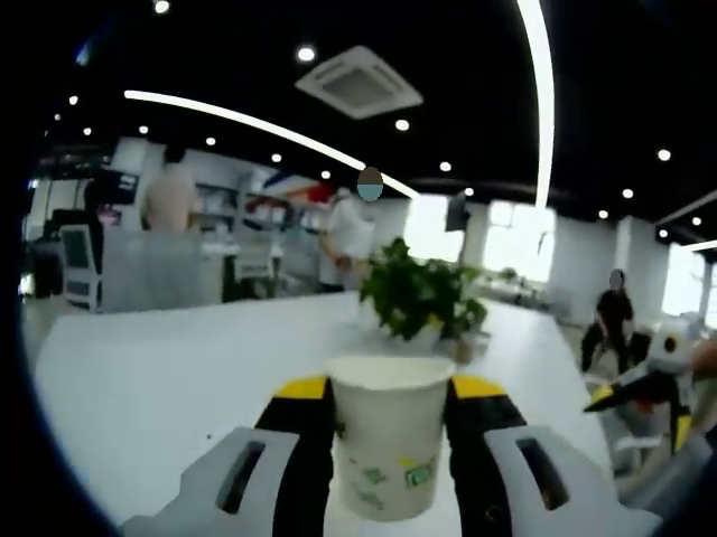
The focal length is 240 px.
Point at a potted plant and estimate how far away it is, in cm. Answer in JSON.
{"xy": [415, 295], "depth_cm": 56.7}
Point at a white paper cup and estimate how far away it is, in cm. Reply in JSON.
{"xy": [389, 397], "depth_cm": 7.8}
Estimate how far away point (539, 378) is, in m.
0.548
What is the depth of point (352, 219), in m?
1.436
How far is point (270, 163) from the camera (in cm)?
458.3
